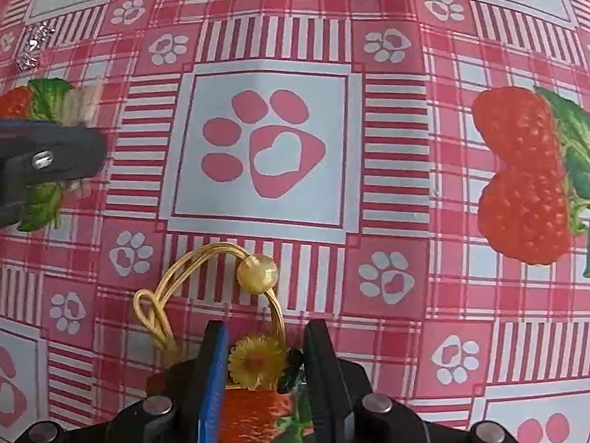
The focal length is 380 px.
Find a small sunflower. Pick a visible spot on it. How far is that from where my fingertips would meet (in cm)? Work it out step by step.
Where the fingertips would meet: at (267, 342), depth ≈ 12.9 cm
Small sunflower: at (258, 358), depth ≈ 12.4 cm
Forward = object depth - fingertip depth = 12.4 - 12.9 = -0.5 cm
Right of the fingertips ≈ -0.3 cm
Down from the fingertips ≈ 0.4 cm
Distance = sqrt(forward^2 + right^2 + down^2) = sqrt((-0.5)^2 + (-0.3)^2 + 0.4^2) = 0.7 cm
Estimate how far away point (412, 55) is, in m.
0.14
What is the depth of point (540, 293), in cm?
12.0
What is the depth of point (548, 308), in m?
0.12
